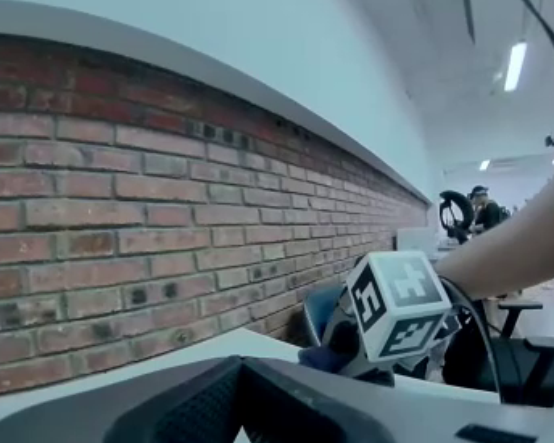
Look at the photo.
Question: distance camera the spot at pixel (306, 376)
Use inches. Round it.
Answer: about 3 inches

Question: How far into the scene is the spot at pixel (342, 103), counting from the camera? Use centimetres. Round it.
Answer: about 103 centimetres

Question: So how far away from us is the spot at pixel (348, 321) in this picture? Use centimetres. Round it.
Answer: about 29 centimetres

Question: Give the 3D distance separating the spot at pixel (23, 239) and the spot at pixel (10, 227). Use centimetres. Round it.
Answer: about 3 centimetres

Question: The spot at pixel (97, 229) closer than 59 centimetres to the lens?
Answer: yes

